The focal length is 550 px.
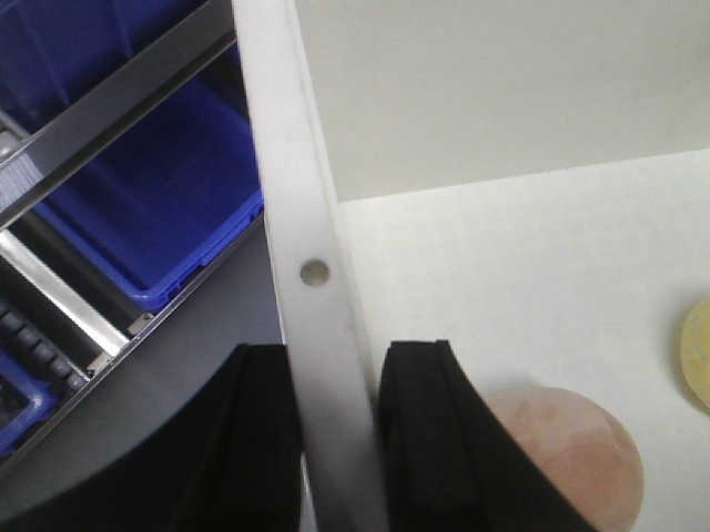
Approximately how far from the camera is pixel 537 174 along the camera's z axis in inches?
14.69

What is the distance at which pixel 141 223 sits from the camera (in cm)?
111.7

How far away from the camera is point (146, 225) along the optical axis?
1122 mm

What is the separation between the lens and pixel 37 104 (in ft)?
1.533

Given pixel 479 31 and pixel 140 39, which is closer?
pixel 479 31

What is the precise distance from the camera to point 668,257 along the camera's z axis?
0.355 meters

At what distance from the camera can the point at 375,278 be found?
0.333m

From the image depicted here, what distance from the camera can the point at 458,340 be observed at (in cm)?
31.6

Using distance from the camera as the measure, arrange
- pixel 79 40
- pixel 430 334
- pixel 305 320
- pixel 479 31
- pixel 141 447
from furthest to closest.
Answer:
1. pixel 79 40
2. pixel 430 334
3. pixel 479 31
4. pixel 305 320
5. pixel 141 447

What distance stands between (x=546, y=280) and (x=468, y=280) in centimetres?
4.9

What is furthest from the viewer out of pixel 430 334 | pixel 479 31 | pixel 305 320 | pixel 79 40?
pixel 79 40

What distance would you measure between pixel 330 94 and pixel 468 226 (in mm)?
155

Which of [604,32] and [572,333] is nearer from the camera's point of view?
[604,32]

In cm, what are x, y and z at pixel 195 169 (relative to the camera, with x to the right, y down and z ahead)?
(-31.1, -15.6, 116.9)

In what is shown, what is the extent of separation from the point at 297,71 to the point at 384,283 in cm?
22.3

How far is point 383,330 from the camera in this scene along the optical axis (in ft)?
1.066

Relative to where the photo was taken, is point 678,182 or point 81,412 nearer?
point 678,182

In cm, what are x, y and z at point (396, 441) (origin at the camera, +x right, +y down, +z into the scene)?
(0.8, 3.0, 8.2)

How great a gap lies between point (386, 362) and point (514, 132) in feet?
0.844

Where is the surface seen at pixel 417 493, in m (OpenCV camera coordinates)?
(0.009, 0.031, 0.067)

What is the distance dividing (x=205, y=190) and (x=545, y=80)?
97.7cm

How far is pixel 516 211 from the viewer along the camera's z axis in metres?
0.361

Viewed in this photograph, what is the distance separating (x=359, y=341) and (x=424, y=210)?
263 millimetres
